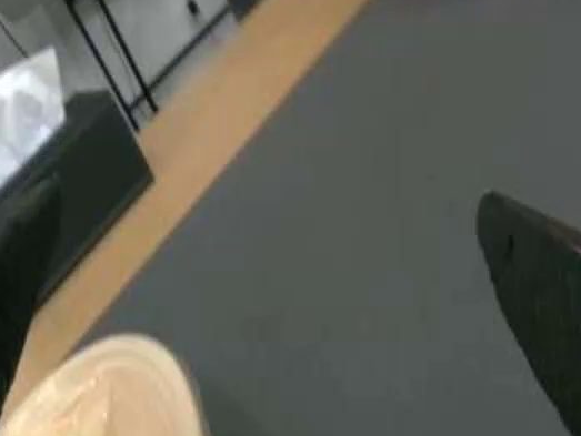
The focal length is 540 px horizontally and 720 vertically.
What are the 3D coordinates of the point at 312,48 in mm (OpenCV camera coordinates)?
(24, -143, 614)

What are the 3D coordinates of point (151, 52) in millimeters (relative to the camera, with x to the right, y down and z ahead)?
(-737, -661, 2803)

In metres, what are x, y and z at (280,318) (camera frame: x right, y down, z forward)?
(-0.007, 0.049, 0.351)

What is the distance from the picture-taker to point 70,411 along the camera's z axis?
0.279 metres

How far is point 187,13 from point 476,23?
8.681 feet

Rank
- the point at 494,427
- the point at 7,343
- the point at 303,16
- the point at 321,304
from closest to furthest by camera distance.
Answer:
1. the point at 7,343
2. the point at 494,427
3. the point at 321,304
4. the point at 303,16

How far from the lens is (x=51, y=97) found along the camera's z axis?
0.560 metres

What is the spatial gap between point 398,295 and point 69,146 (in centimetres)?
37.2

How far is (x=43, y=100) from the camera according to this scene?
554mm

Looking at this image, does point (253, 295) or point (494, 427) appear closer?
point (494, 427)

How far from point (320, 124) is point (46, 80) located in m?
0.299

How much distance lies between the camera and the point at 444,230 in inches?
13.05

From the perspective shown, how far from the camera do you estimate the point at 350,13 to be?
620 mm

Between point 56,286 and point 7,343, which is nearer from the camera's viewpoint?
point 7,343

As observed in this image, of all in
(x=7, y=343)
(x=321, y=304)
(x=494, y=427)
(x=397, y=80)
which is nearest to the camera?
(x=7, y=343)

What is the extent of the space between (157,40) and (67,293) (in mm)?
2468

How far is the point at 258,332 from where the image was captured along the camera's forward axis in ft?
1.156

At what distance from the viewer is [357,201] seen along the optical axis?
0.390 meters

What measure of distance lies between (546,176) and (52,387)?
28.9 centimetres

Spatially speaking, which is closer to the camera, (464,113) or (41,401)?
(41,401)

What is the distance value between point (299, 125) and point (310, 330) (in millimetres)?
211

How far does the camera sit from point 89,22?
257.9cm

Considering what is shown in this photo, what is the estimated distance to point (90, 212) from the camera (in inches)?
21.86
